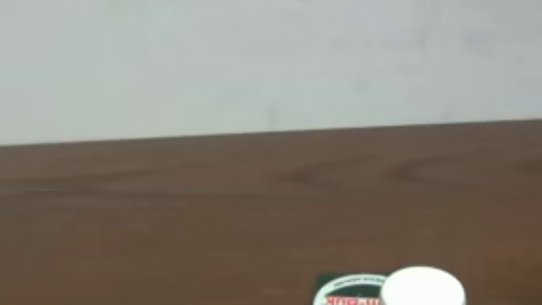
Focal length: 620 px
The depth of the spot at [361, 10] is 57.3 cm.
The Euclidean distance from the spot at [96, 294] to the spot at [363, 265] measures 17.8 cm.
Of the spot at [96, 294] and the spot at [102, 164], the one in front from the camera's view is the spot at [96, 294].
The camera sees the spot at [451, 161] at a depth of 53.8 cm.
